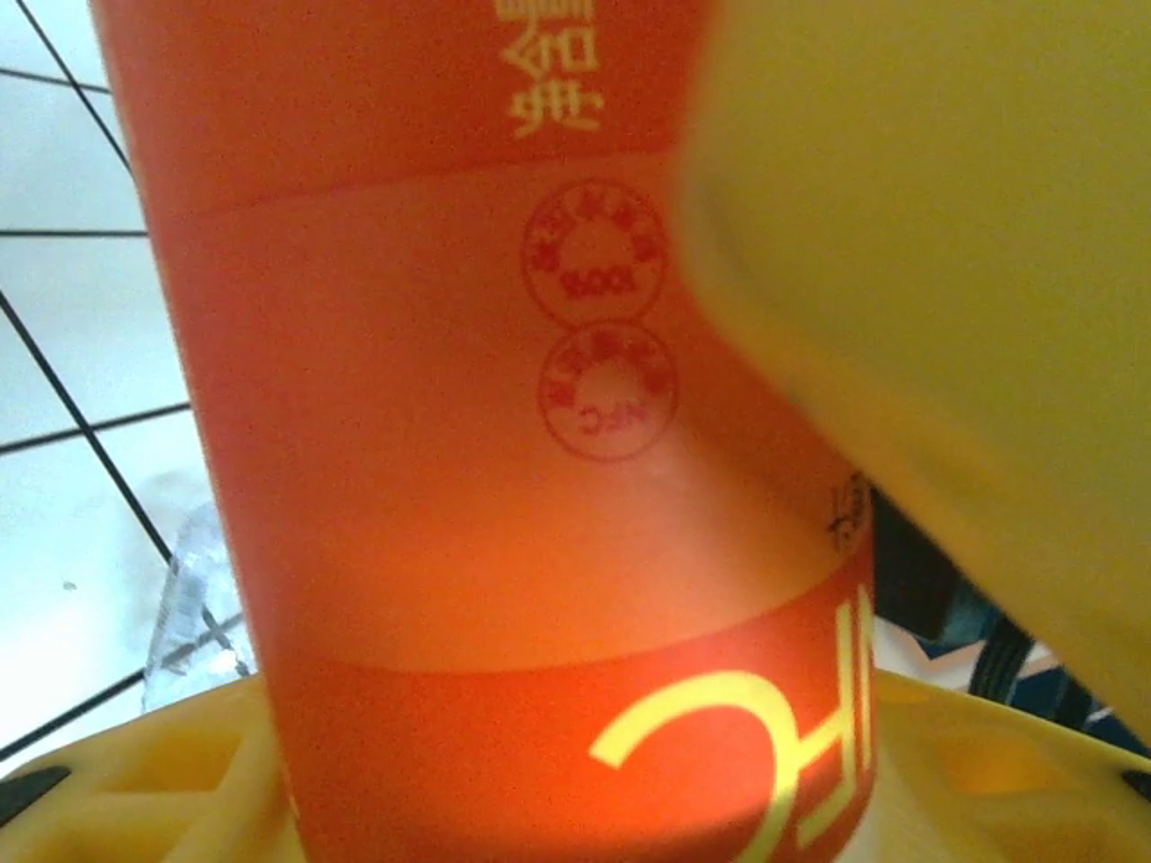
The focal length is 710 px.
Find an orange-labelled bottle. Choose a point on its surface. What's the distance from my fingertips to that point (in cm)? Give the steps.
Where the fingertips would meet: at (582, 694), depth ≈ 9.4 cm
Orange-labelled bottle: at (486, 468), depth ≈ 5.0 cm
Forward = object depth − fingertip depth = 5.0 − 9.4 = -4.4 cm
Right of the fingertips ≈ -0.7 cm
Down from the fingertips ≈ -3.2 cm
Straight-line distance = √(forward² + right² + down²) = √((-4.4)² + (-0.7)² + (-3.2)²) = 5.5 cm
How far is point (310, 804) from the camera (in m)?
0.061
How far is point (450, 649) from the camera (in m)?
0.052
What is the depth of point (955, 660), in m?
0.626
